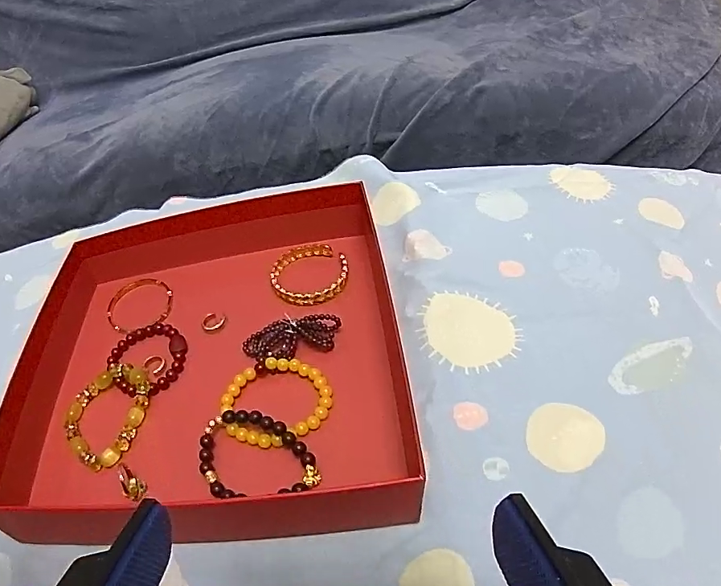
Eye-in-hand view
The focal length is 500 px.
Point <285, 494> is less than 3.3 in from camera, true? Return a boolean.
false

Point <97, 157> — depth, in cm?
83.2

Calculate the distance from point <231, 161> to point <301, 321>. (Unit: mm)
620

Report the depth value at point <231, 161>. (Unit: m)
0.849

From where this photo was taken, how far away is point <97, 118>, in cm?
92.9

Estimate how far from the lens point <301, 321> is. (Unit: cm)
31.7

